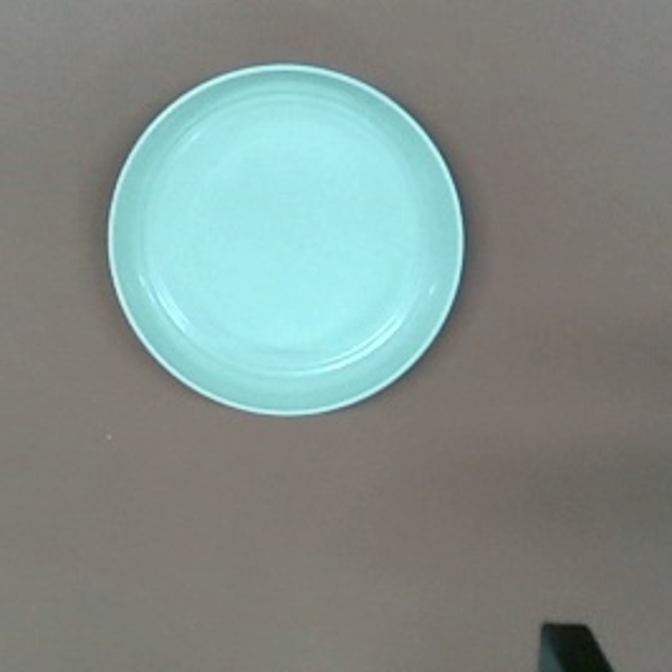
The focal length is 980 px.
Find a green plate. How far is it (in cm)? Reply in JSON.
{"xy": [286, 236], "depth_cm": 56.7}
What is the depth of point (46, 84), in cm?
55.7
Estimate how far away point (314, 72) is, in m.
0.52
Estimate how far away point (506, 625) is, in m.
0.62
